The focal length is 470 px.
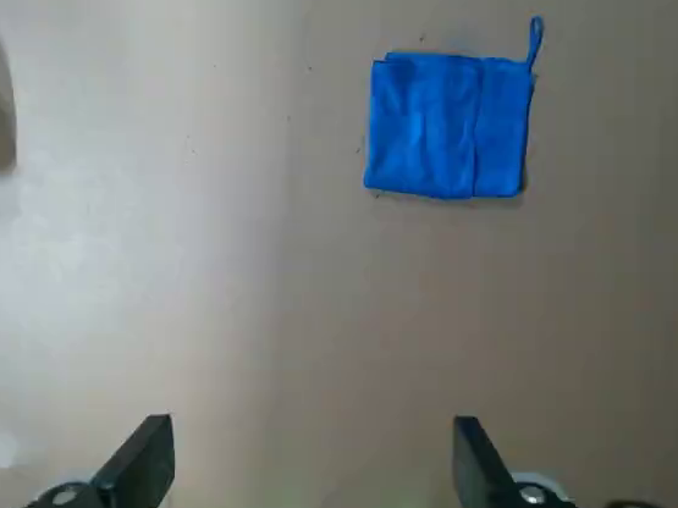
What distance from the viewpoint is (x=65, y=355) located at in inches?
23.64

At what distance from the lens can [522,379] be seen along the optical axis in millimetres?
583

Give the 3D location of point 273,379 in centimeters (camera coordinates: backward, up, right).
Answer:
(-59.7, -15.8, -8.3)

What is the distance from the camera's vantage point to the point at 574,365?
0.577 m

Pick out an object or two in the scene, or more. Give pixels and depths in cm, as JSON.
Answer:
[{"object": "dishcloth", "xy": [450, 125], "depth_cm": 50.5}]

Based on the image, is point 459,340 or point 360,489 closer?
point 459,340

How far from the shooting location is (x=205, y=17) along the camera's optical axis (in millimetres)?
499

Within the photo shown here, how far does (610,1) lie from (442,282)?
341 mm

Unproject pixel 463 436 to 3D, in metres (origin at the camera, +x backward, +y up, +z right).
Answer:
(-0.125, -0.049, 0.033)

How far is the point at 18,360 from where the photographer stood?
0.605m

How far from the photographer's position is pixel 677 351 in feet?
1.859

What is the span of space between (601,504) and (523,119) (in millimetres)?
517

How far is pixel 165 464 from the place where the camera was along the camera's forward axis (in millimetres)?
133

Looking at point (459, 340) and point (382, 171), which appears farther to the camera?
point (459, 340)

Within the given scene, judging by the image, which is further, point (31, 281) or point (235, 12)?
point (31, 281)

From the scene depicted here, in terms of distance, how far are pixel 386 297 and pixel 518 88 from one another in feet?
0.893

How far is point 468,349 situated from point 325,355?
0.576 feet

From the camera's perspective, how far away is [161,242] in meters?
0.560
